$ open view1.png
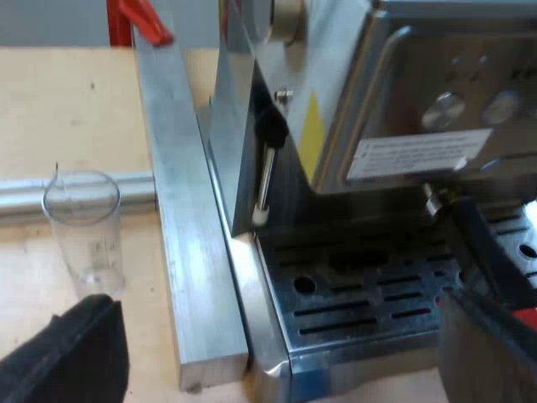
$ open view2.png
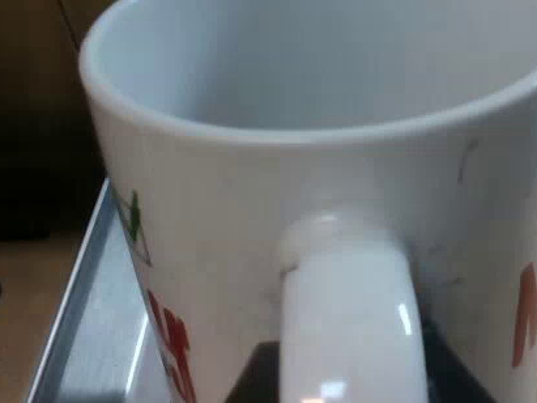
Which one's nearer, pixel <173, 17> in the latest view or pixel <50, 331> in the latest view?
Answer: Pixel <173, 17> in the latest view.
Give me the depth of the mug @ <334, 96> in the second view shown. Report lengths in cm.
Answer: 17.4 cm.
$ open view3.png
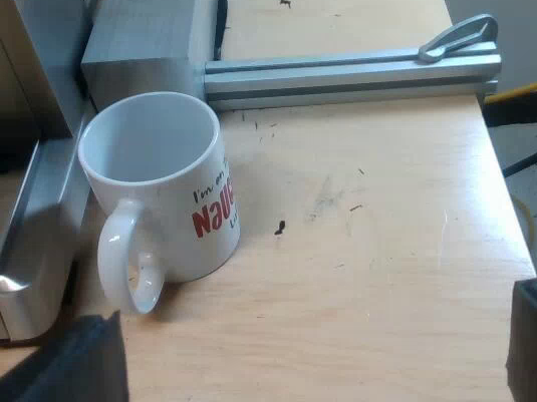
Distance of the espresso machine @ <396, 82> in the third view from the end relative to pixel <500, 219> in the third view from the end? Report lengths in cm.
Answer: 34.1 cm.
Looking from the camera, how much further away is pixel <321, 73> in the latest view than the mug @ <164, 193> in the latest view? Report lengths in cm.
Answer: 15.5 cm.
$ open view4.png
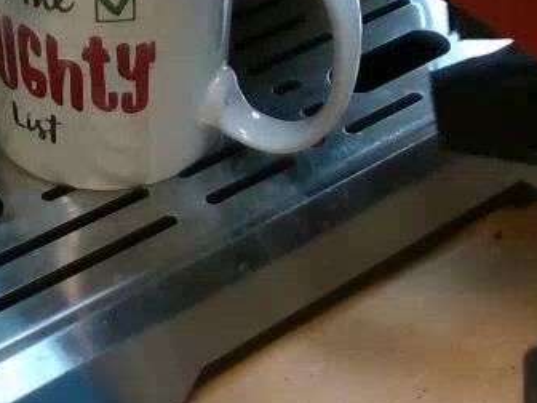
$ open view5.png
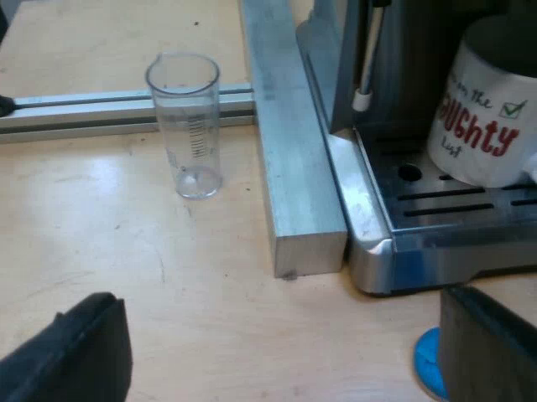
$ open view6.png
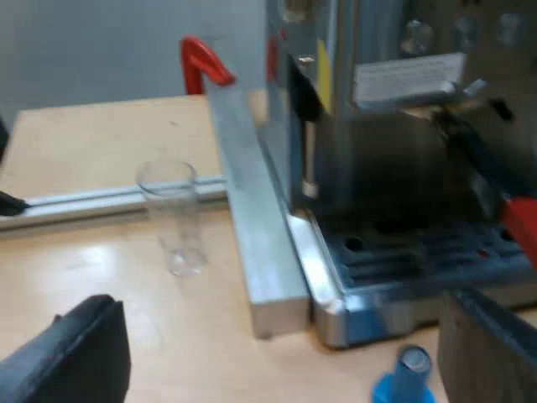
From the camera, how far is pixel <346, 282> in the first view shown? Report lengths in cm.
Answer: 42.0 cm.
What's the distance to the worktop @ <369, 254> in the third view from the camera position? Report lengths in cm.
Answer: 40.5 cm.
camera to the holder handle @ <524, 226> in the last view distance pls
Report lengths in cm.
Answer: 29.5 cm.
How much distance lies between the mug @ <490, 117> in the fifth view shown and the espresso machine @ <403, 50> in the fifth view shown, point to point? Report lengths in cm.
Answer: 8.1 cm.
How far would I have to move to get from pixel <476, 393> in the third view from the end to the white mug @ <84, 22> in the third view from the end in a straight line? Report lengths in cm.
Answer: 17.7 cm.
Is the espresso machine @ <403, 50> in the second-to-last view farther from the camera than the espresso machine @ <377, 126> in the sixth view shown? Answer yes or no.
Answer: No.
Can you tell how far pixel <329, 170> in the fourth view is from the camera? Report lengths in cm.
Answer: 32.1 cm.
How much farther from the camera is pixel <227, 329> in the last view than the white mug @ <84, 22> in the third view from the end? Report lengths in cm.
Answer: 21.2 cm.
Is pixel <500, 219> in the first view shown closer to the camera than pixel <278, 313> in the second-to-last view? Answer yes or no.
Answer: No.
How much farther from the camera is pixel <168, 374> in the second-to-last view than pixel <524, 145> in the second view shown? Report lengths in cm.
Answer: 22.0 cm.
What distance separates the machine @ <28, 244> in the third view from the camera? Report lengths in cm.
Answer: 36.9 cm.
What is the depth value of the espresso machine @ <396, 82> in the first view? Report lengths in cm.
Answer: 20.7 cm.
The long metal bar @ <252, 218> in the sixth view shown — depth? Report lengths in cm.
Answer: 51.1 cm.
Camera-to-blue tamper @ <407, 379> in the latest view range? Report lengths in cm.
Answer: 37.4 cm.
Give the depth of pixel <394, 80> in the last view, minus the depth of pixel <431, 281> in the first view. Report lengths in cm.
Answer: -12.3 cm.
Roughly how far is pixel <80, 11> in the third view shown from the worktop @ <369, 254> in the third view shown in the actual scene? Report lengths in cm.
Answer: 28.8 cm.
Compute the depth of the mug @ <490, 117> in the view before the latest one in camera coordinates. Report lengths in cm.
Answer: 32.6 cm.
